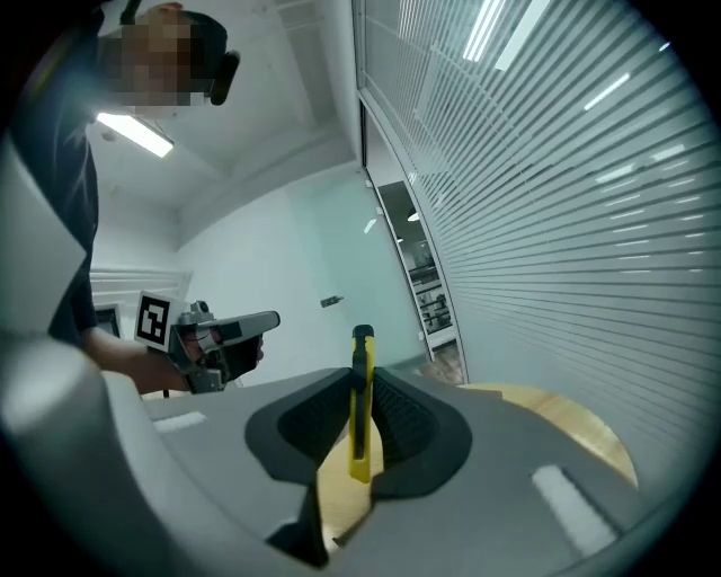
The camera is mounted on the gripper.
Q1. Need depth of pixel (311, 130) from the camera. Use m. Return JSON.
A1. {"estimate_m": 1.78}

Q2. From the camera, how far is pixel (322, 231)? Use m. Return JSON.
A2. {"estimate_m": 1.69}

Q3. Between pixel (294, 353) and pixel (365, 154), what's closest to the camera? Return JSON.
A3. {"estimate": "pixel (365, 154)"}

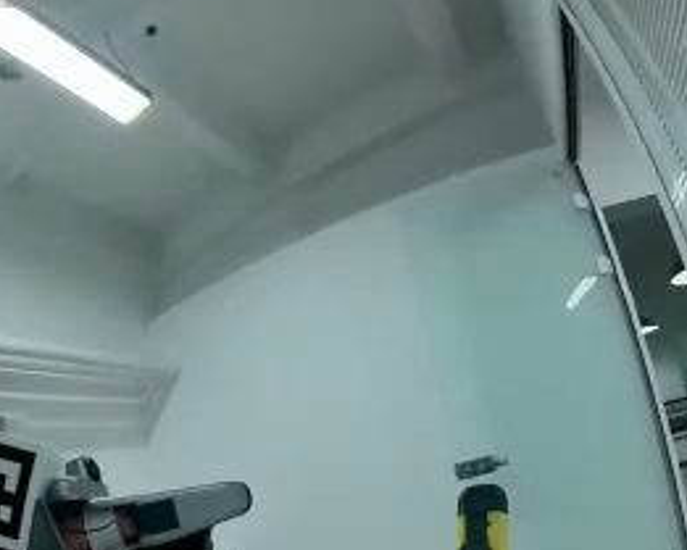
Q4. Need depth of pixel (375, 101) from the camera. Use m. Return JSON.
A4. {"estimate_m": 2.71}

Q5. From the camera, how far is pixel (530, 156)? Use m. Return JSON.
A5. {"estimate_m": 1.89}

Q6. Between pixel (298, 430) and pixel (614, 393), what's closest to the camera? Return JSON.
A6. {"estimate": "pixel (614, 393)"}

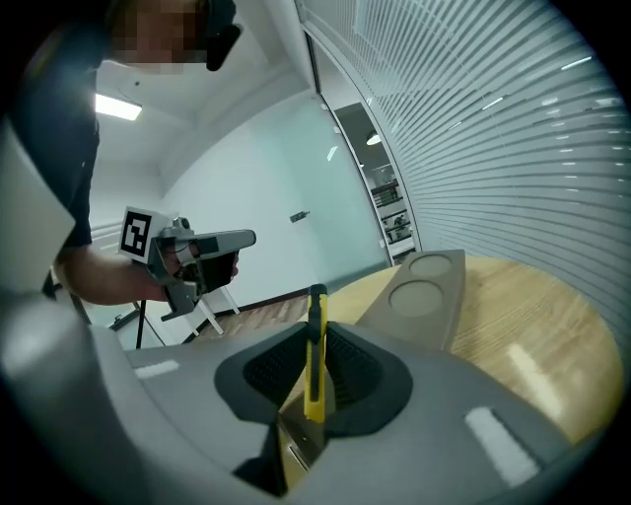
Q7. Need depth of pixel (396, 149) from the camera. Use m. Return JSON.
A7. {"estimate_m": 0.59}

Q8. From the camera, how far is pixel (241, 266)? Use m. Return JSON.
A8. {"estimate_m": 1.97}

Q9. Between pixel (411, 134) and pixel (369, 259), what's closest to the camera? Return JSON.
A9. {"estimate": "pixel (411, 134)"}

